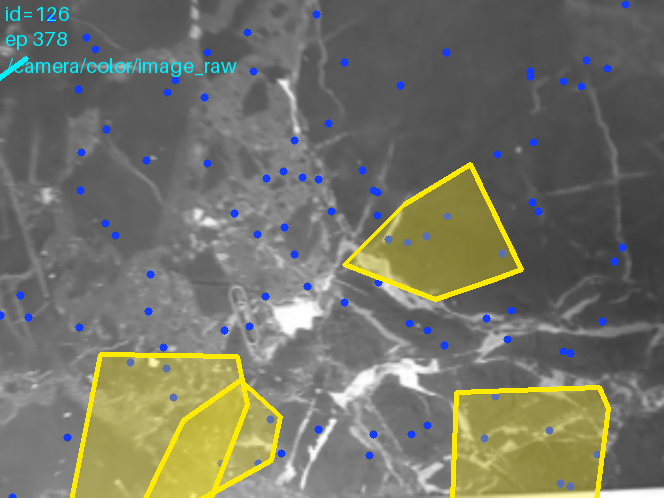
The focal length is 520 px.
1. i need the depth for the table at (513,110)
0.228m
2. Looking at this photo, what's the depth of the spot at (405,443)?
0.212m
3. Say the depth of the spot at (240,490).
0.225m
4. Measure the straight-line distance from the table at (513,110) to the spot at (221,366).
0.150m
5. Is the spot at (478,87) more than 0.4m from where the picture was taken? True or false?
False
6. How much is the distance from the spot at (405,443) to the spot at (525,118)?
0.121m
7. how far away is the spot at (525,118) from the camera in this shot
0.226m
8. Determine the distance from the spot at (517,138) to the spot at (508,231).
0.032m
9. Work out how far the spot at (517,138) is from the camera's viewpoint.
0.226m
